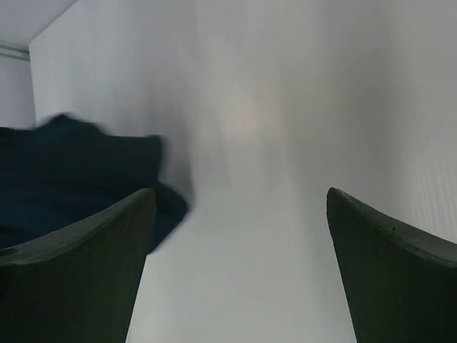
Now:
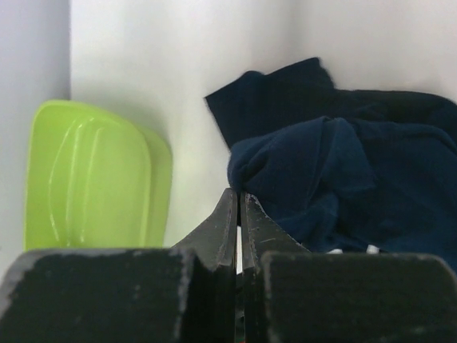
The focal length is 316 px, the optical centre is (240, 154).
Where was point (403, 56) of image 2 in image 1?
[210, 80]
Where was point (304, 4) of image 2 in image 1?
[151, 62]
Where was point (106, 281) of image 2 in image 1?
on the gripper
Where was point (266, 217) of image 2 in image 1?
on the gripper
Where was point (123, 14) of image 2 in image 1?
[61, 102]
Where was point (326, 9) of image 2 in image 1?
[163, 62]
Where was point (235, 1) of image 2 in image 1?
[116, 73]
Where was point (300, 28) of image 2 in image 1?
[152, 79]
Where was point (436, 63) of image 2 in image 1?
[229, 79]
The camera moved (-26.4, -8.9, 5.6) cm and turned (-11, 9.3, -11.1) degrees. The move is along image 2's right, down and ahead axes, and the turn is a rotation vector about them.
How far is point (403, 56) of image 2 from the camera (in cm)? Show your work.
In image 1: (210, 80)
Lens distortion: small
Without the rotation = (210, 80) rotated by (11, -9.3, 11.1) degrees = (176, -1)
Disparity in x = 176 − 403 = -227 px
Pixels from centre = 176 − 240 = -64 px
Depth = (focal length × move right − pixels from centre × move ahead) / disparity = (316 × (-26.4) − (-64) × 5.6) / (-227) = (-8342.4 − (-358.4)) / (-227) = -7984 / (-227) = 35.2 cm
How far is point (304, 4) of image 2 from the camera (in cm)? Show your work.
In image 1: (151, 62)
Lens distortion: small
Without the rotation = (151, 62) rotated by (11, -9.3, 11.1) degrees = (111, -40)
Disparity in x = 111 − 304 = -193 px
Pixels from centre = 111 − 240 = -129 px
Depth = (focal length × move right − pixels from centre × move ahead) / disparity = (316 × (-26.4) − (-129) × 5.6) / (-193) = (-8342.4 − (-722.4)) / (-193) = -7620 / (-193) = 39.5 cm
